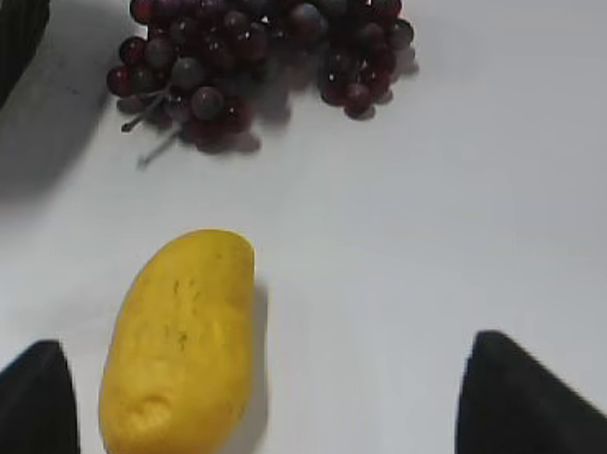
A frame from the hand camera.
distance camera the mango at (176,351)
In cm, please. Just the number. 32
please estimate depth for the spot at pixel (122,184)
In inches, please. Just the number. 17
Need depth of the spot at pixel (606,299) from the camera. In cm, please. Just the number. 42
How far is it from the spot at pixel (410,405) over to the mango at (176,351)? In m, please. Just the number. 0.12
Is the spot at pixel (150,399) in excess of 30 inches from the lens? No.
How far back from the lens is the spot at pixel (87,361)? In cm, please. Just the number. 38
